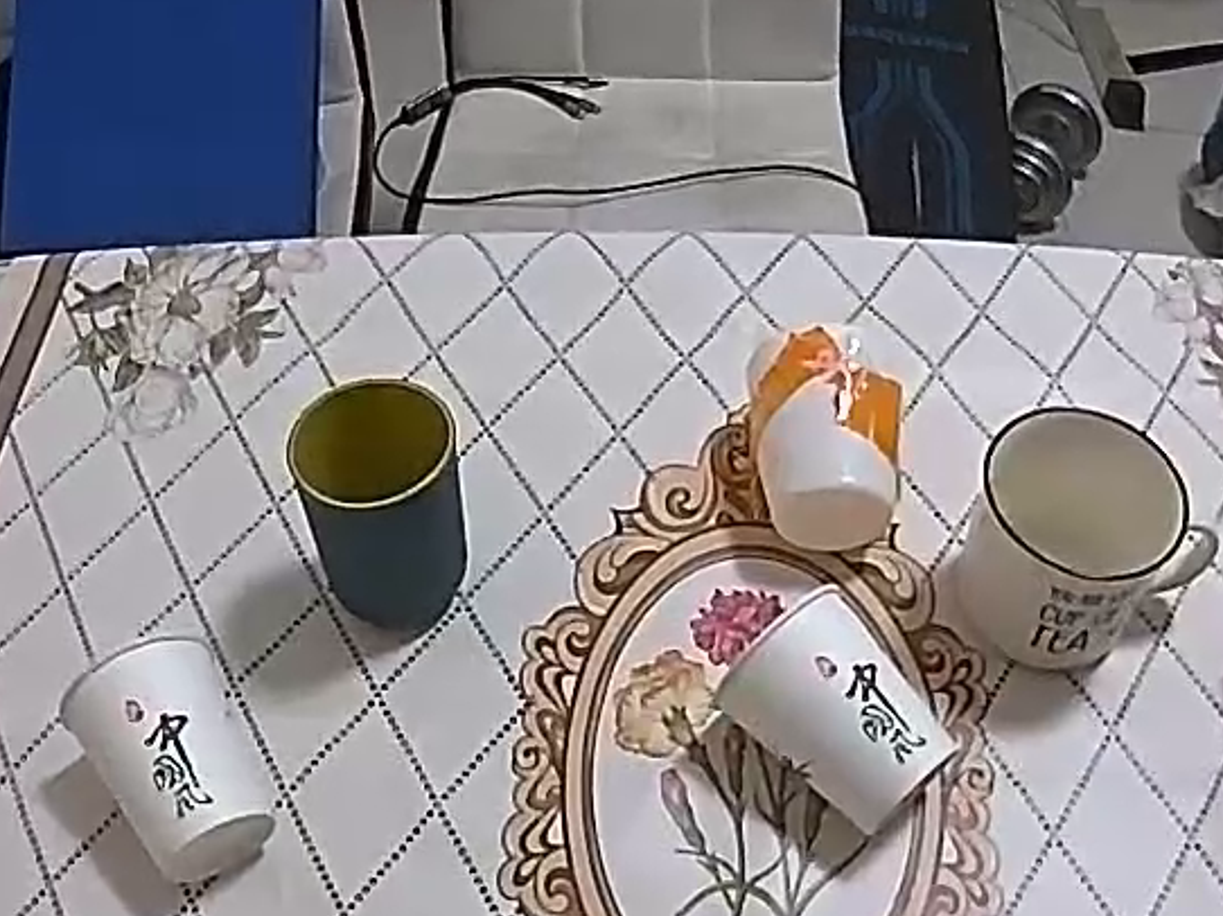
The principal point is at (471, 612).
Q1. Estimate where the white enamel mug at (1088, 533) is relative to the camera in 3D, returning x, y, z in millimetres with axes x right, y down, z forward.
A1. (251, -41, 542)

Q2. How is the white paper cup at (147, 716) positioned relative to the camera? Give its x, y, z in millimetres, where the axes are x right, y down, z forward.
A2. (-138, 34, 551)

